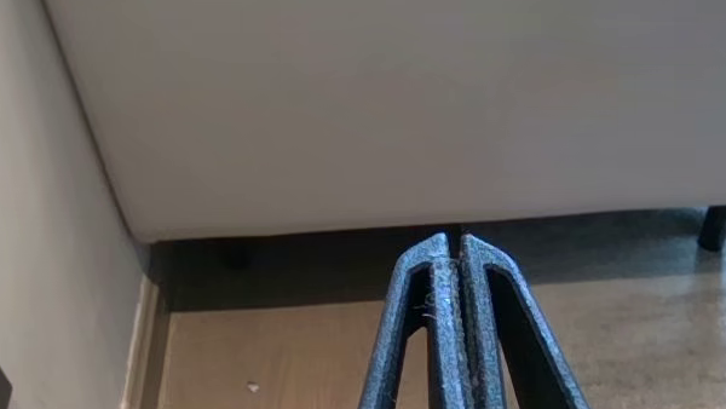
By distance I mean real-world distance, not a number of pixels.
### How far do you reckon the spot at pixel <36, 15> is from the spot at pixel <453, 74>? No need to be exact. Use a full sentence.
The spot at pixel <453, 74> lies at a distance from the spot at pixel <36, 15> of about 379mm.

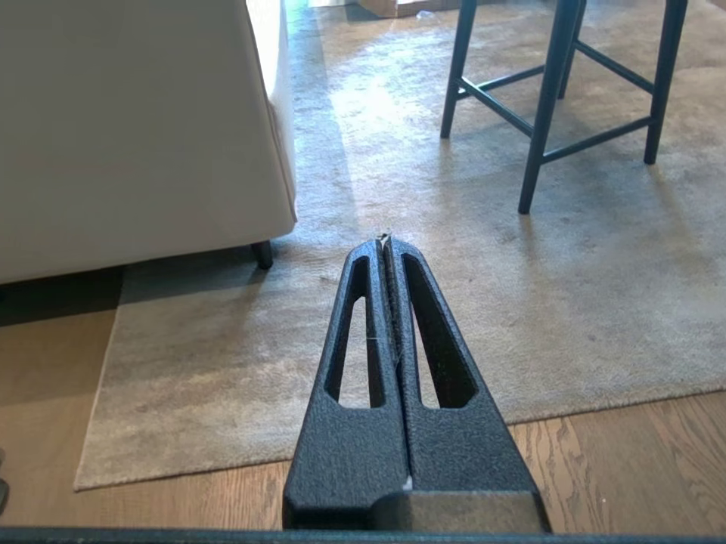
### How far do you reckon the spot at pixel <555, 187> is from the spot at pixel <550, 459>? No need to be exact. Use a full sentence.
The spot at pixel <550, 459> lies at a distance from the spot at pixel <555, 187> of about 685mm.

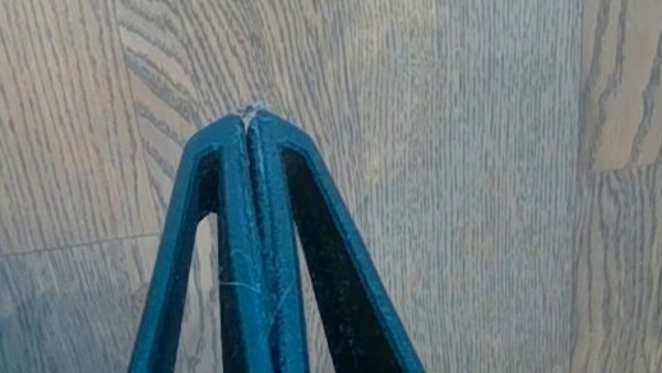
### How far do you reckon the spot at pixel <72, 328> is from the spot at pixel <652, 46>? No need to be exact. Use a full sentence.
The spot at pixel <652, 46> lies at a distance from the spot at pixel <72, 328> of about 384mm.

